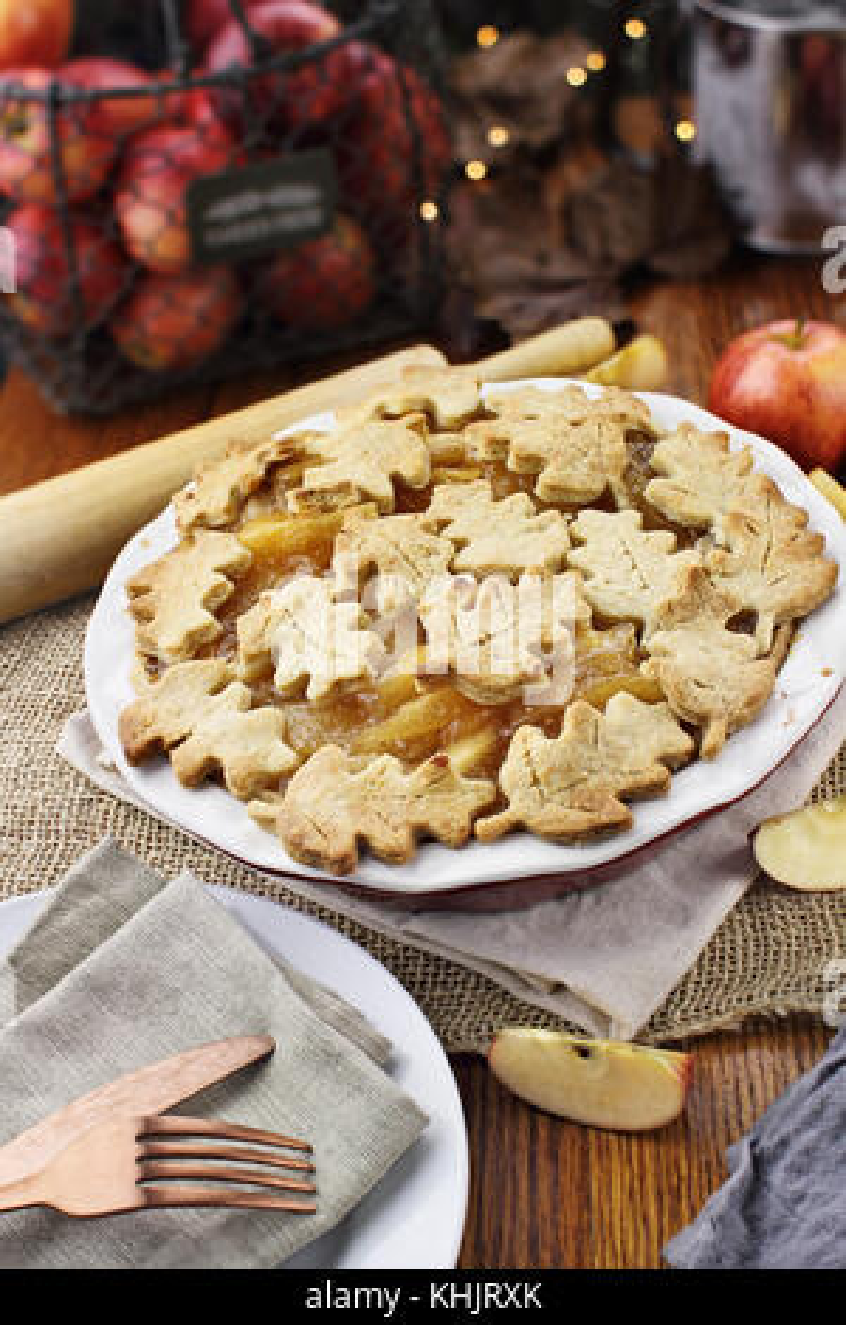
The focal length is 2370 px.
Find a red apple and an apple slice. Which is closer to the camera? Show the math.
Red apple: pixel (393, 145), depth: about 109.4 cm
Apple slice: pixel (593, 1078), depth: about 72.8 cm
Depths: 72.8 < 109.4
Closer to the camera: apple slice
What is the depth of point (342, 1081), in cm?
70.1
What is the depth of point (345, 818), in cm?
73.9
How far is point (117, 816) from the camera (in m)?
0.851
